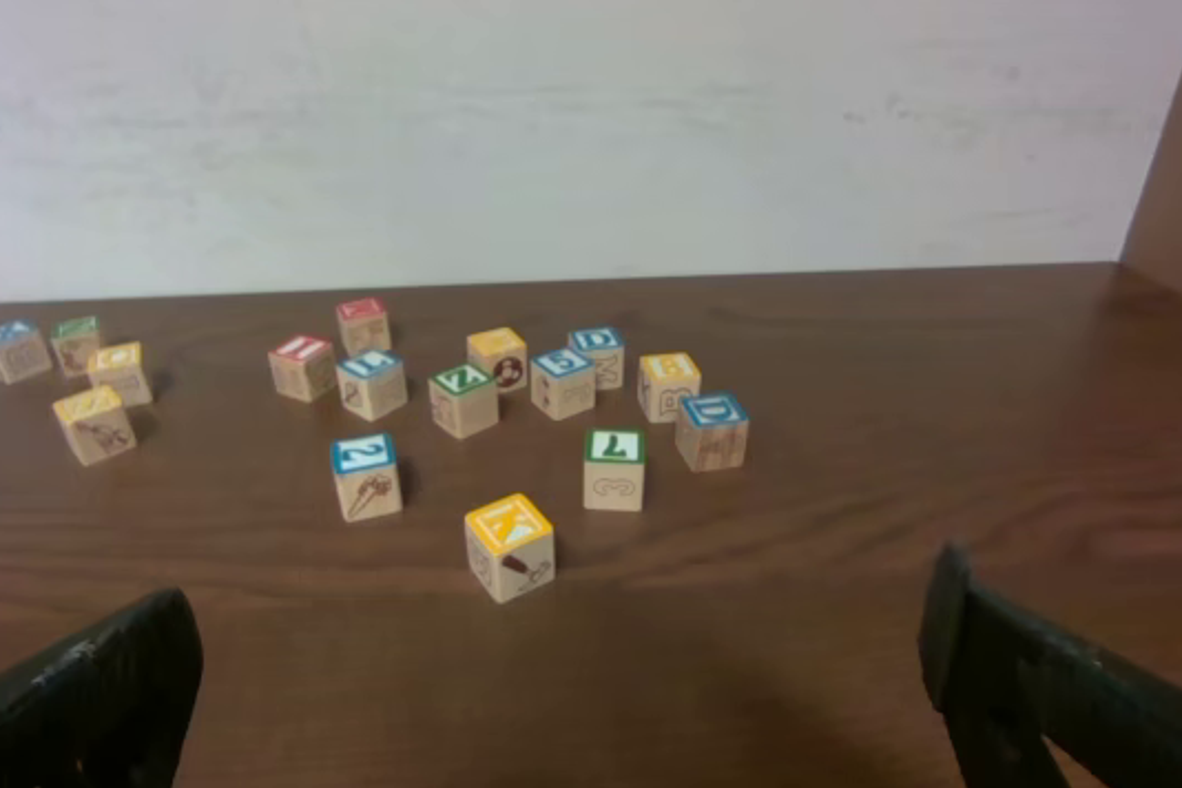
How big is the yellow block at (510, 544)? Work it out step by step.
Real span ≈ 4.2 cm
Opposite edges: (493, 503), (530, 591)
Span in the image = √((530 - 493)² + (591 - 503)²) = 95 px
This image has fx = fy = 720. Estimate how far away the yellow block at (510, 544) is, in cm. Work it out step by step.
Distance from the camera = focal length × real span / span in the image = 720 × 4.2 / 95 = 31.8 cm
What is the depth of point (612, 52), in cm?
53.2
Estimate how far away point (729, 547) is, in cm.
33.9
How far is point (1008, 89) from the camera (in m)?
0.560
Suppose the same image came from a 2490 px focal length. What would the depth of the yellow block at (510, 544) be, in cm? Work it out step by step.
Distance from the camera = focal length × real span / span in the image = 2490 × 4.2 / 95 = 110.1 cm
